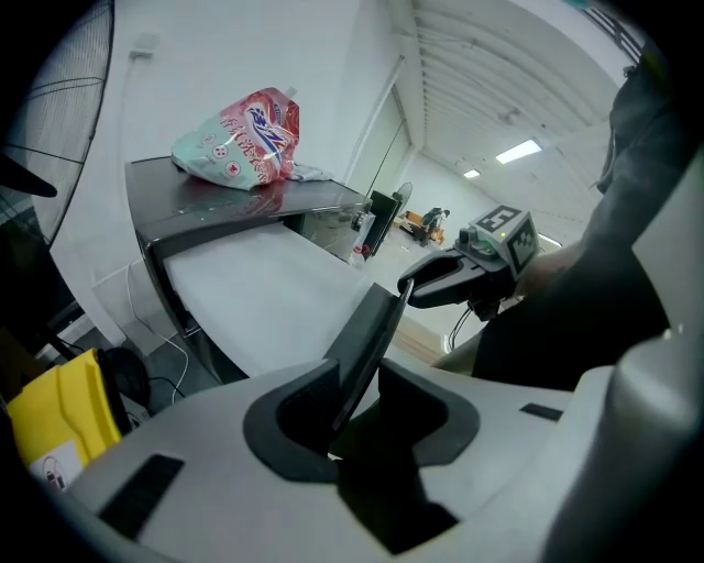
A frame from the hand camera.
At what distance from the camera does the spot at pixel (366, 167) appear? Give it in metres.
The spot at pixel (366, 167) sits about 2.56 metres away.
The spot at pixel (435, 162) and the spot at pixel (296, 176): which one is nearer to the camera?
the spot at pixel (296, 176)
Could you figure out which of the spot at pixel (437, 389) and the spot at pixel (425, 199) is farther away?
The spot at pixel (425, 199) is farther.
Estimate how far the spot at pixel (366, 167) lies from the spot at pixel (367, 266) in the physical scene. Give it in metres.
Somewhere around 1.75 metres.
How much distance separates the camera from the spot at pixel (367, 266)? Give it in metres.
Maybe 2.57 metres.
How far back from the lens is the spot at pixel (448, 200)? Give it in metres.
That's 4.03 metres.
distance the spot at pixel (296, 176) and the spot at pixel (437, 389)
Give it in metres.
About 0.49 metres.
